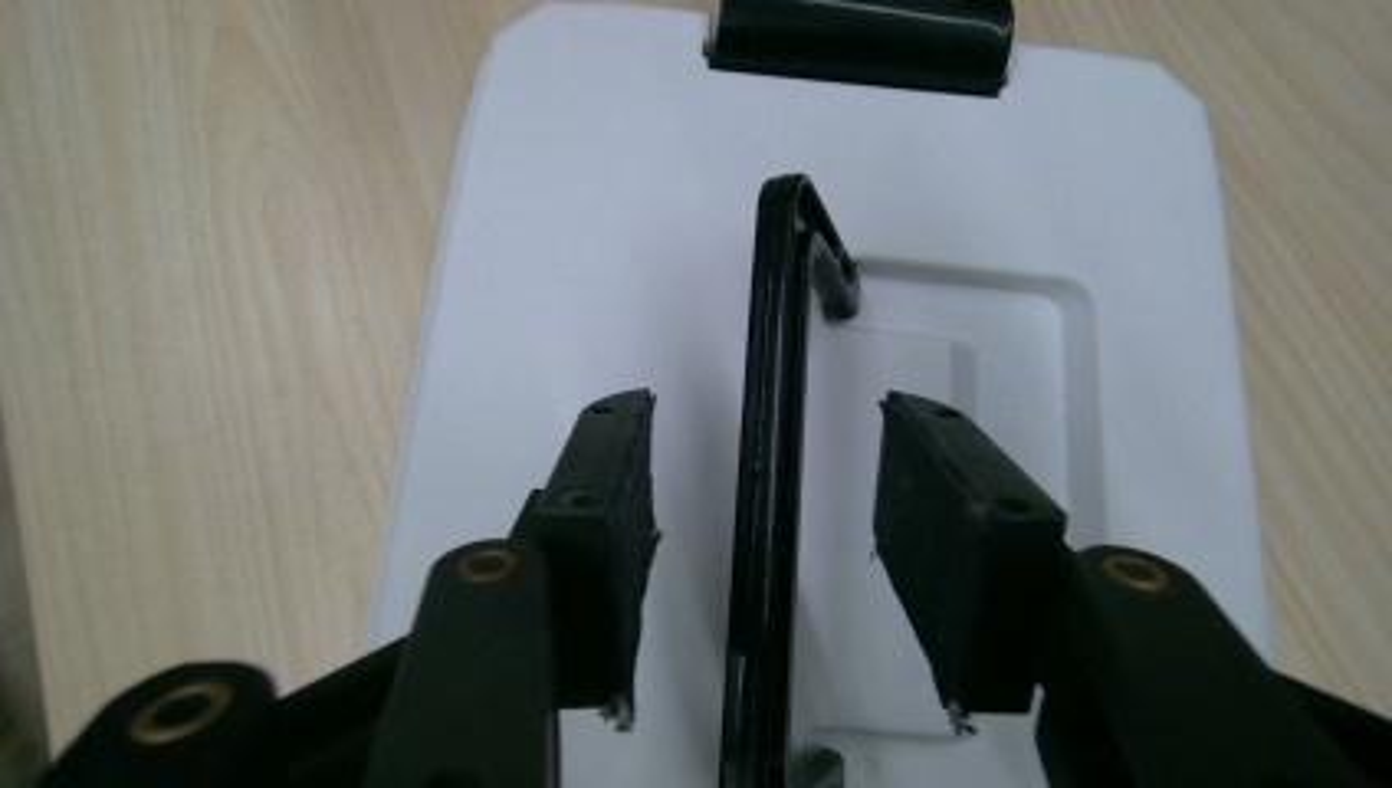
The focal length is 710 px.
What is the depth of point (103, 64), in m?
0.195
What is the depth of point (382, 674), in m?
0.068
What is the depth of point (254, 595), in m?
0.165
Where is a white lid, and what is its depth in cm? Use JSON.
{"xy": [543, 280], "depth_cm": 15.3}
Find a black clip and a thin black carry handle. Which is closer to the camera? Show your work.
Black clip: at (858, 37), depth ~ 16.0 cm
Thin black carry handle: at (773, 477), depth ~ 10.3 cm
Depths: 10.3 < 16.0
Closer: thin black carry handle
